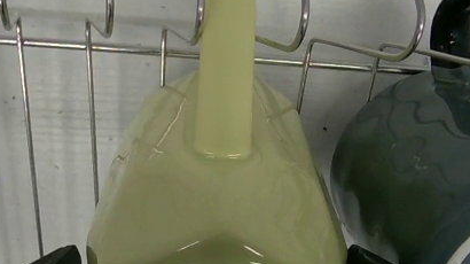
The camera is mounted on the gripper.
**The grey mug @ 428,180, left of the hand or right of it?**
Right.

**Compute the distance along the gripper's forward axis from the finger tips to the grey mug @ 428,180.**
0.3 in.

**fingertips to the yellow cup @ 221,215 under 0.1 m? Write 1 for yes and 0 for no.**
1

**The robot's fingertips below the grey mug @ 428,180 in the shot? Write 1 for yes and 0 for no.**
1.

